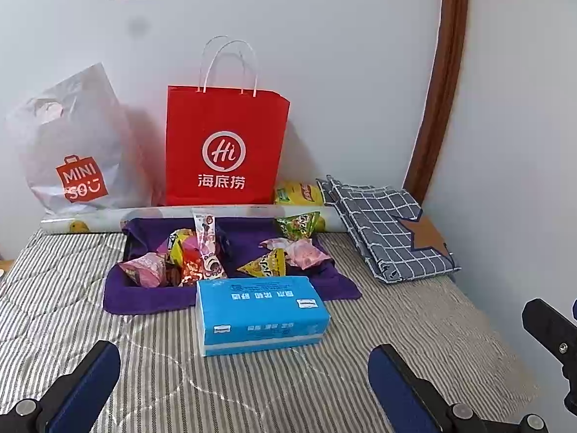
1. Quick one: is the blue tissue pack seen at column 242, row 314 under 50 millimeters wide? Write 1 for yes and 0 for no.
0
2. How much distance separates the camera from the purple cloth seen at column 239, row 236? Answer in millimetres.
583
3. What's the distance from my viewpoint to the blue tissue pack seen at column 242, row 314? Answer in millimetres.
342
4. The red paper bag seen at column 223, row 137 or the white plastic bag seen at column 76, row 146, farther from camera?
red paper bag
